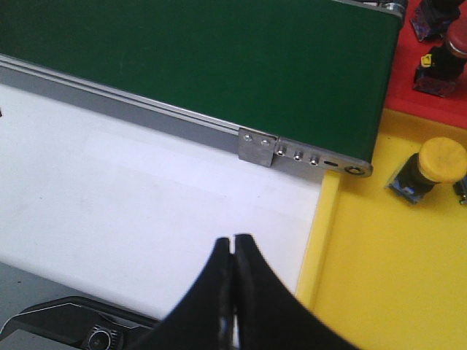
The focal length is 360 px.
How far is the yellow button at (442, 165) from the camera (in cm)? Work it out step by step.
Real size ≈ 3.7 cm
Edge pixels: (442, 137), (442, 182)
Apparent size = 182 - 137 = 45 px
Depth = focal length * real size / apparent size = 360 * 3.7 / 45 = 29.6 cm
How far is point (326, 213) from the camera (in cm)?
31.6
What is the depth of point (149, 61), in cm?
32.3
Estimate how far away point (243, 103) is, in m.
0.308
